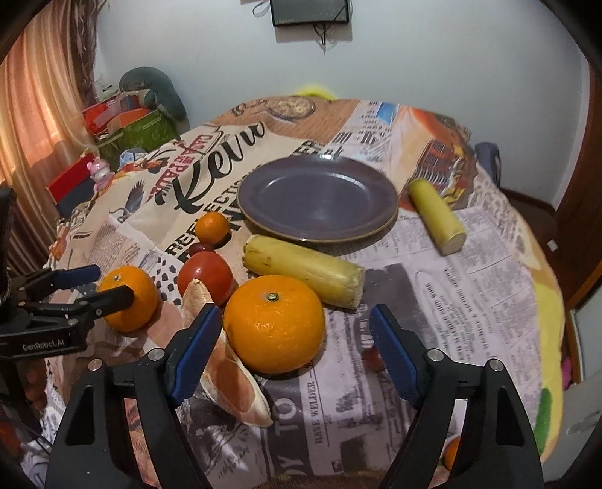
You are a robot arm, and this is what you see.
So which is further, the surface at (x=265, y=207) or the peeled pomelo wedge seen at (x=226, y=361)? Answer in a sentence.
Comparing the peeled pomelo wedge seen at (x=226, y=361) and the surface at (x=265, y=207), the more distant object is the surface at (x=265, y=207).

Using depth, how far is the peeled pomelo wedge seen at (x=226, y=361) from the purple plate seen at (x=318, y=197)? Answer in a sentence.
The direct distance between the peeled pomelo wedge seen at (x=226, y=361) and the purple plate seen at (x=318, y=197) works out to 21.9 cm.

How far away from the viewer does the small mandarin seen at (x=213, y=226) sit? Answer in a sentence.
The small mandarin seen at (x=213, y=226) lies at roughly 23.0 cm from the camera.

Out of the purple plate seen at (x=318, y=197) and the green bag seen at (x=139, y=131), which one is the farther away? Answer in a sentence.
When the purple plate seen at (x=318, y=197) and the green bag seen at (x=139, y=131) are compared by camera distance, the farther is the green bag.

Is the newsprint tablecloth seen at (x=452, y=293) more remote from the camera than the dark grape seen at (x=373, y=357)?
yes

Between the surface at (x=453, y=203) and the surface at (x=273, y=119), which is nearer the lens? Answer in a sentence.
Looking at the surface at (x=273, y=119) and the surface at (x=453, y=203), what sits nearer the lens is the surface at (x=453, y=203).

